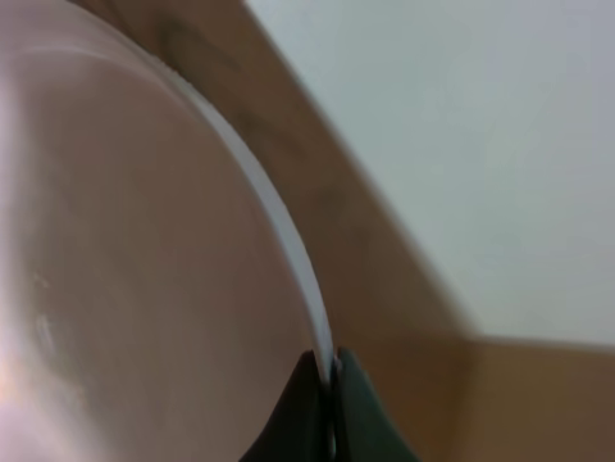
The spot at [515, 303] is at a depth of 28 inches.
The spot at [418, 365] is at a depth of 25 inches.
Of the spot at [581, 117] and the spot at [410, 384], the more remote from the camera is the spot at [410, 384].
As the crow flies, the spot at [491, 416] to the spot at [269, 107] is 26 inches.
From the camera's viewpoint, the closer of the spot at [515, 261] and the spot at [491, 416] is the spot at [515, 261].
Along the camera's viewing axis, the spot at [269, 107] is 17 inches out.
